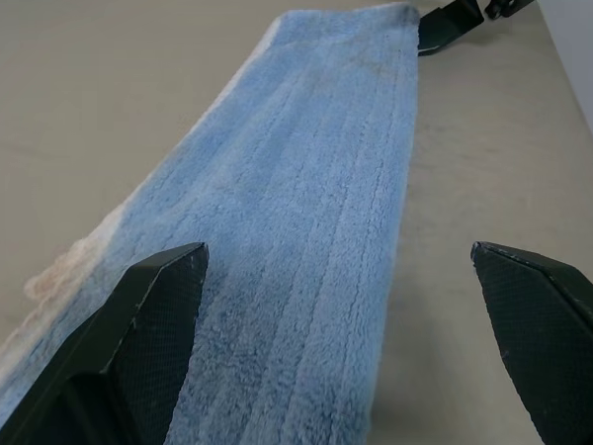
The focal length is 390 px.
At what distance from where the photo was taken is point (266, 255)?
13.3 cm

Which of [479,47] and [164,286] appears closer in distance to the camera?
[164,286]

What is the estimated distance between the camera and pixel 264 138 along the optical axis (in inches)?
7.42

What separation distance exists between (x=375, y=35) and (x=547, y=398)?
267mm

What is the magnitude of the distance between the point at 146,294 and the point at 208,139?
0.131 meters

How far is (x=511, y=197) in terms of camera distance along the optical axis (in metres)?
0.181

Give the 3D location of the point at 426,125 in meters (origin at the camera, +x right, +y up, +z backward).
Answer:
(0.073, 0.055, -0.217)

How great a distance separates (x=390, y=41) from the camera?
274mm

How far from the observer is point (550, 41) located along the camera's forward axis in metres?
0.301

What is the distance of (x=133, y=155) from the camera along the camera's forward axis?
7.57 inches

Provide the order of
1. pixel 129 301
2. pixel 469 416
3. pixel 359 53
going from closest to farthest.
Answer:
1. pixel 129 301
2. pixel 469 416
3. pixel 359 53

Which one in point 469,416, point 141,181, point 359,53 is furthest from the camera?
point 359,53

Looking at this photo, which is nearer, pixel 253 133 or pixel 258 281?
pixel 258 281

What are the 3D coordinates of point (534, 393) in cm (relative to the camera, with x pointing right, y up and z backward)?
(4.6, -3.3, -7.4)

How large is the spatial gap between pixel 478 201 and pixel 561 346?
0.122 meters

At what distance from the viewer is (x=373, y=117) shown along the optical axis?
209 millimetres

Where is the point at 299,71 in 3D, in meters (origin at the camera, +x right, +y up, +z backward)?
(0.002, 0.093, -0.241)

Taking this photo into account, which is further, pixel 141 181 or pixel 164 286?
pixel 141 181

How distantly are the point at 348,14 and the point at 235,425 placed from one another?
0.965ft

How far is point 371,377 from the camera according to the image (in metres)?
0.112

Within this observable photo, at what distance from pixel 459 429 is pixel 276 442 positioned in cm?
5.2

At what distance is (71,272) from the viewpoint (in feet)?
0.429
